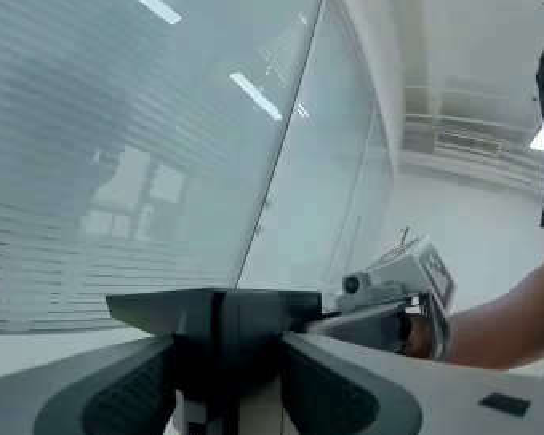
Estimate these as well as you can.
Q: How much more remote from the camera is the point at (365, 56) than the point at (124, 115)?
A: 95.3 cm
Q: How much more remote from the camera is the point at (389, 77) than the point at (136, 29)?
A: 159.3 cm
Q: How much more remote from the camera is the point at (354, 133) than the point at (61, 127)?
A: 111.6 cm
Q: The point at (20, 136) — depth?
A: 24.6 cm
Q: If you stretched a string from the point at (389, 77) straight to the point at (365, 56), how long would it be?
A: 80.2 cm
